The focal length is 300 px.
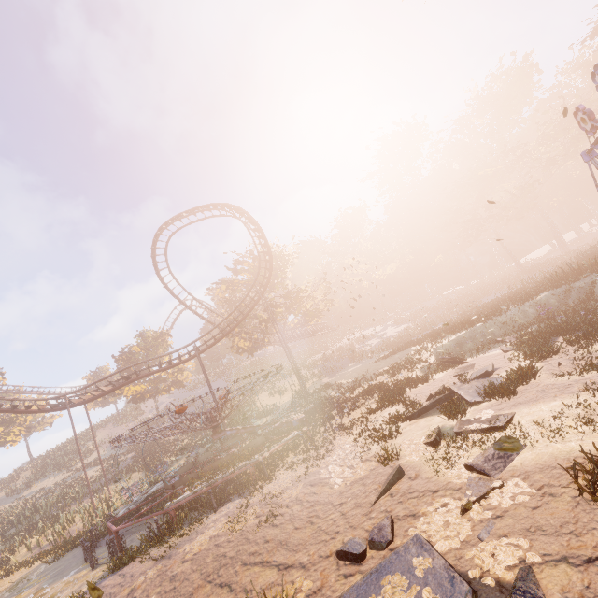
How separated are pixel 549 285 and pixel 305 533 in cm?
2336

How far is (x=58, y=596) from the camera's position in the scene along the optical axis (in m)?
10.3

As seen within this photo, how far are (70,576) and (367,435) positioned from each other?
13006mm

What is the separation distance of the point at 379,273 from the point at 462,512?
72.9 m

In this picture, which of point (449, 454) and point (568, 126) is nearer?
point (449, 454)

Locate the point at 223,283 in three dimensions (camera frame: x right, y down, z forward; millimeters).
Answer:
(-9449, -1937, 37562)

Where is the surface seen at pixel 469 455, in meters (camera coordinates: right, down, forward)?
(3.78, 3.47, 6.62)

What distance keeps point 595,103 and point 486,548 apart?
256ft

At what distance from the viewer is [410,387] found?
15406mm

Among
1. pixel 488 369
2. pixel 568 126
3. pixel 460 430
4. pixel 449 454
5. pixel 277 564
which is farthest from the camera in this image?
pixel 568 126

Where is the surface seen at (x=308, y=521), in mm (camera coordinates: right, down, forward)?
(238, 5412, 7262)

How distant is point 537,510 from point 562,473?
3.22ft

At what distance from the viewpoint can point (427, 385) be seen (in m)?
15.3

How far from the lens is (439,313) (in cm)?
5050

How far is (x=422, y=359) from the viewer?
1906 centimetres

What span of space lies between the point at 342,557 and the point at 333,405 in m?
14.4

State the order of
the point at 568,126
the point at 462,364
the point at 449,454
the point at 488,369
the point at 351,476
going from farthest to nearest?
the point at 568,126 > the point at 462,364 > the point at 488,369 > the point at 351,476 > the point at 449,454

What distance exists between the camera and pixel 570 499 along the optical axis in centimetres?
437

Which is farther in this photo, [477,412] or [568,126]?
[568,126]

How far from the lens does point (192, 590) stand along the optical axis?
6.49 m

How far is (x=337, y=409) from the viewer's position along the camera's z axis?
57.5ft

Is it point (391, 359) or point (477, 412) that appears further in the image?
point (391, 359)

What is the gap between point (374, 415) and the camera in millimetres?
13070
